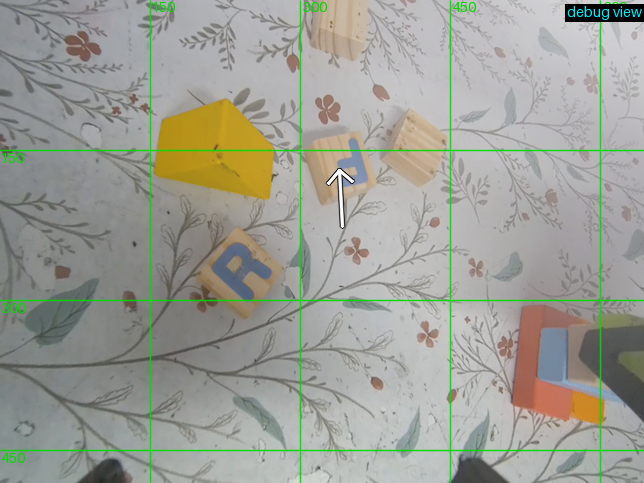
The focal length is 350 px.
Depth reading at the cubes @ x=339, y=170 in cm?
The depth is 19 cm.
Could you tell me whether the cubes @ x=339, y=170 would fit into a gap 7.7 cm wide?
yep
